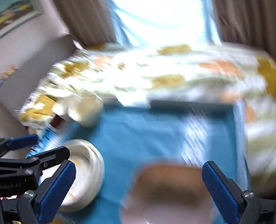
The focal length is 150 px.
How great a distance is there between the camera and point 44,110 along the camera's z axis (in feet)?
2.852

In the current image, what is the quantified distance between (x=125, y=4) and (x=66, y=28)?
759 mm

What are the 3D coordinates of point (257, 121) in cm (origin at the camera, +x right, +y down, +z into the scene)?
(49.4, 3.0, 47.7)

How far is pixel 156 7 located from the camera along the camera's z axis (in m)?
1.193

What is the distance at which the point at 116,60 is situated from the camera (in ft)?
3.795

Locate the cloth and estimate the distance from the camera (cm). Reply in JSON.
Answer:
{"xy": [150, 138], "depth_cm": 37.7}

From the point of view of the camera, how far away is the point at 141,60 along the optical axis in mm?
1068

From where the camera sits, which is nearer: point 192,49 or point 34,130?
point 34,130

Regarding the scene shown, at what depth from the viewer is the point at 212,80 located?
663 millimetres

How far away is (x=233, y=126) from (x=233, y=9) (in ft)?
3.580

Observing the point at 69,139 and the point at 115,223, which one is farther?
the point at 69,139

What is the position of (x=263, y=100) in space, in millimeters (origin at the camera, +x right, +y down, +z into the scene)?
(593, -66, 523)

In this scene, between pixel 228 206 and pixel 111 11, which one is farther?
pixel 111 11

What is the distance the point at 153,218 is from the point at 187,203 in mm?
69

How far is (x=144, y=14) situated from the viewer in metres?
1.283

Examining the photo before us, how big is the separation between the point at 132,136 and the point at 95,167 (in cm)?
13.2

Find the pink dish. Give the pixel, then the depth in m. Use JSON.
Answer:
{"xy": [167, 207], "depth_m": 0.239}

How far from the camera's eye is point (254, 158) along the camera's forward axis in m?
0.393

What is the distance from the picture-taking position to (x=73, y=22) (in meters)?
1.362
